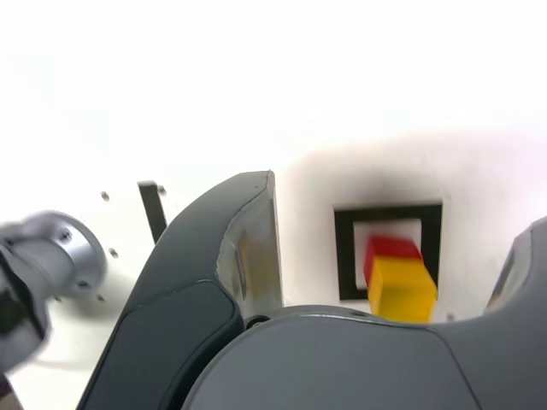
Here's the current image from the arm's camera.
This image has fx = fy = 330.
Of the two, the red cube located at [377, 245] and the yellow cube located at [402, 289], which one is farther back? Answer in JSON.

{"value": "red cube"}

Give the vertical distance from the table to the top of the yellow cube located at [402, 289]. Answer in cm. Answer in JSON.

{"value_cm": 8.0}

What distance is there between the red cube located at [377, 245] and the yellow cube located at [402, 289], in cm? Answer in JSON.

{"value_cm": 6.4}

